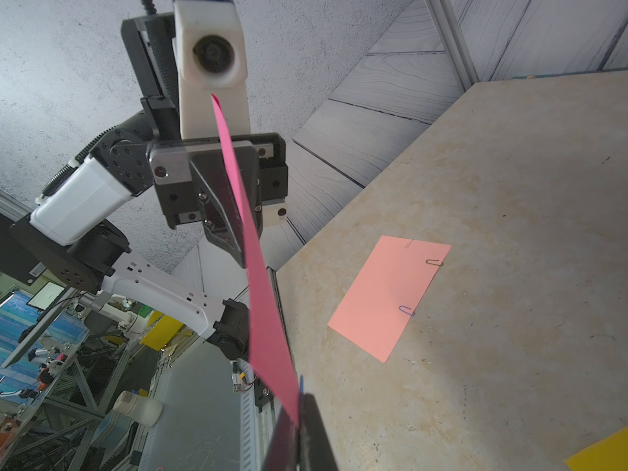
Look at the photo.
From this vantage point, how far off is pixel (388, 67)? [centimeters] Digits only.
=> 65.3
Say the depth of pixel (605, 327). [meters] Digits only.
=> 0.264
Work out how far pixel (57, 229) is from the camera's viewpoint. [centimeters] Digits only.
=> 33.7
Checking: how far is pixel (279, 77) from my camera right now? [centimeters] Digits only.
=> 61.3
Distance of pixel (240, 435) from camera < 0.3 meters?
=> no
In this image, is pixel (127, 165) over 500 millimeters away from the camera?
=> no
